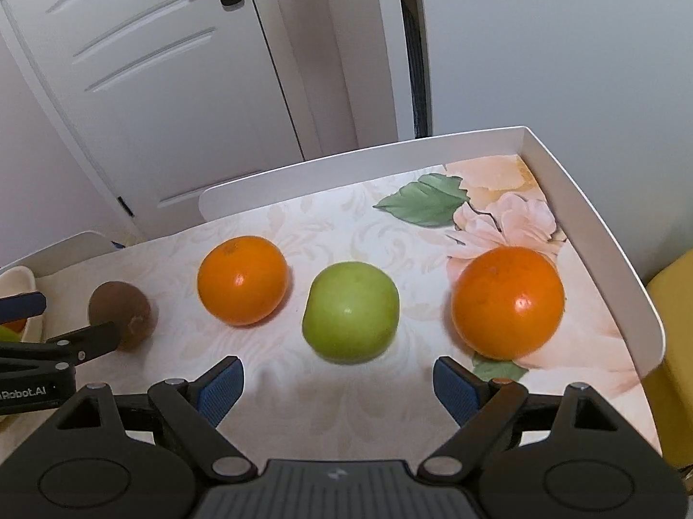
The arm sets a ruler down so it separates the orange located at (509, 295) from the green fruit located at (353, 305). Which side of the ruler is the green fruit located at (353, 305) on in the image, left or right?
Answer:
Left
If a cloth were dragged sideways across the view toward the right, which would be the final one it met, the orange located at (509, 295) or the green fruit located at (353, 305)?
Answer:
The orange
